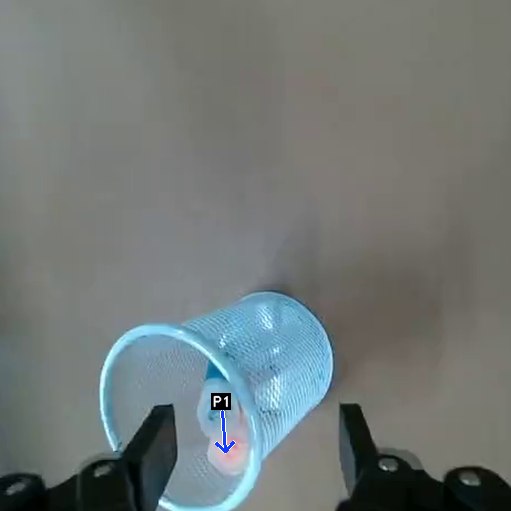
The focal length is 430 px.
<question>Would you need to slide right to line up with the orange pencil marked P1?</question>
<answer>no</answer>
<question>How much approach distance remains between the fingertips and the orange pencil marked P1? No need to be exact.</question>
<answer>3 cm ahead.</answer>
